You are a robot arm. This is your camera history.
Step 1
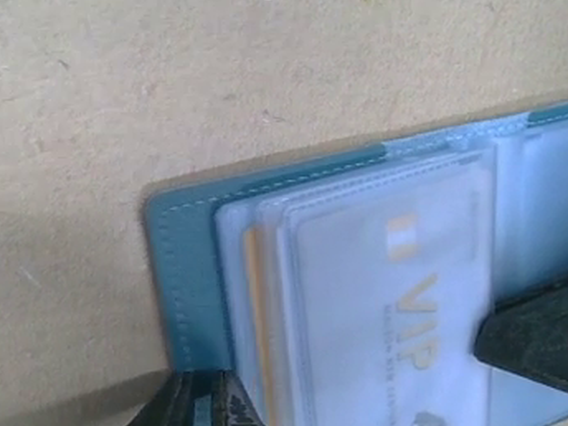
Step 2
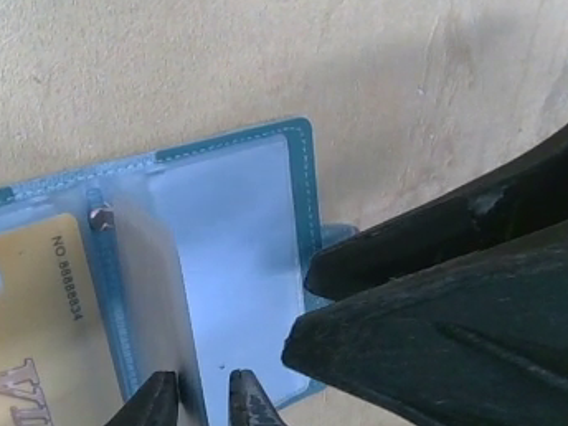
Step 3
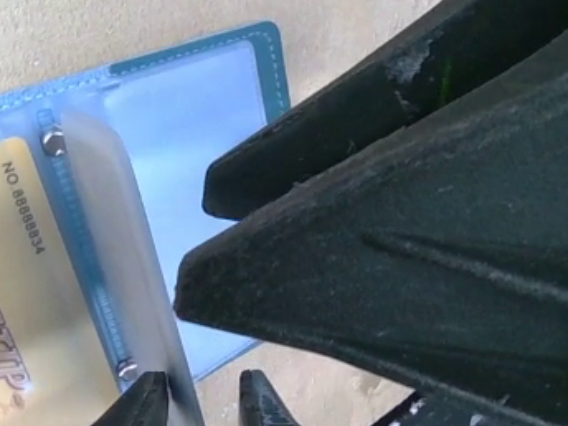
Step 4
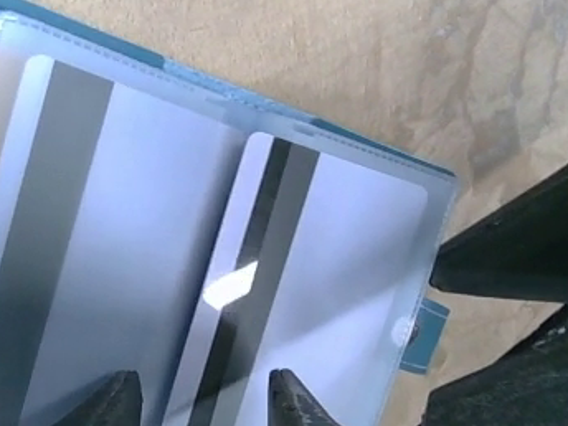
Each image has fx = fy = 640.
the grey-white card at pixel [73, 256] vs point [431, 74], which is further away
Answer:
point [431, 74]
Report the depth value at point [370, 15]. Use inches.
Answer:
7.0
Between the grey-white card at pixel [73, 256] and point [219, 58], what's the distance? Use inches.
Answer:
2.3
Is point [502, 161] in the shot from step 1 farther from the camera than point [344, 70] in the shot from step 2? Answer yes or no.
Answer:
no
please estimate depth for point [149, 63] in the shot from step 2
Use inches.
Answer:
7.4
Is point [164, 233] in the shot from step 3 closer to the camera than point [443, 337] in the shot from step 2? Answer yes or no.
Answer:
no
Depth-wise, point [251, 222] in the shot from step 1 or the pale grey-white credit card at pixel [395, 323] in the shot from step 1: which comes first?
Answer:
point [251, 222] in the shot from step 1
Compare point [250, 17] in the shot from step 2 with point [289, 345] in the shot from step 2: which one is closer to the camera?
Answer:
point [289, 345] in the shot from step 2
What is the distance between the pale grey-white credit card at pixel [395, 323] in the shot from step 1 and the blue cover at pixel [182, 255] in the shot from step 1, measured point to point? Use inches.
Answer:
2.4
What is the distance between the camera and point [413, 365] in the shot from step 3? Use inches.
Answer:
4.3
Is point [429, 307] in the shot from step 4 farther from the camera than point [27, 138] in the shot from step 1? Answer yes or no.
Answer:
yes
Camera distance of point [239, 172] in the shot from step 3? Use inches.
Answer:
5.7
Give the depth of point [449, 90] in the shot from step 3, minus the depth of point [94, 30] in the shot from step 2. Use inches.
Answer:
-1.5
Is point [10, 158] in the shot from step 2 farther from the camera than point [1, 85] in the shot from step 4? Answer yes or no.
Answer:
yes
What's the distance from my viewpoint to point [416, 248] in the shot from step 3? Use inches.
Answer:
4.0
